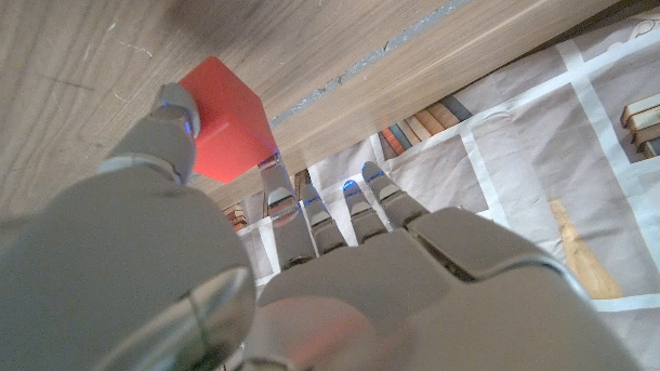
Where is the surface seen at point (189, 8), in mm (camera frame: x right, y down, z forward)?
(-89, -103, 156)

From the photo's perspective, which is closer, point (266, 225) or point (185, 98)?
point (185, 98)

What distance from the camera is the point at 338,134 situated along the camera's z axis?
0.462 meters

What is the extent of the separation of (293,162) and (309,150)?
6.2 cm

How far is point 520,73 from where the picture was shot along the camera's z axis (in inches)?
15.45

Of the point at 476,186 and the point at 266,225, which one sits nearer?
the point at 476,186

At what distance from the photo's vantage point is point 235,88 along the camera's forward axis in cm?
12.9

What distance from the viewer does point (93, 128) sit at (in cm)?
22.8

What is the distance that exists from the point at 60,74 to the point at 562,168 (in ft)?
1.906

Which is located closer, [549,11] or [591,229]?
[549,11]

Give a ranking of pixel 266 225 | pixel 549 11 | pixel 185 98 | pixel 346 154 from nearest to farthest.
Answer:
pixel 185 98, pixel 549 11, pixel 346 154, pixel 266 225

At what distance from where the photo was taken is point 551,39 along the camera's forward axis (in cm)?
37.6

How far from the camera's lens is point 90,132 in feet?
0.761

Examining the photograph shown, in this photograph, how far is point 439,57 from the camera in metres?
0.317

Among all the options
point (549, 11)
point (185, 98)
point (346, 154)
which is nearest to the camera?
point (185, 98)

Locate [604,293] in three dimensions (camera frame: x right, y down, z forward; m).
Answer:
(0.403, 0.146, 0.353)

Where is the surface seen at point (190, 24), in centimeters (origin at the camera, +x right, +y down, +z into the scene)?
(-9.4, -10.0, 16.5)

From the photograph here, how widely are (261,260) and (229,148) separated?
637mm

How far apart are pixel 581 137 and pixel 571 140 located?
0.011 metres

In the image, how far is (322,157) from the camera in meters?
0.574

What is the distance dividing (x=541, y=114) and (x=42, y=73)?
57.0 cm

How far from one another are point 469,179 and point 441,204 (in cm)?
6.3

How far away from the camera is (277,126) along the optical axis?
34.8 centimetres
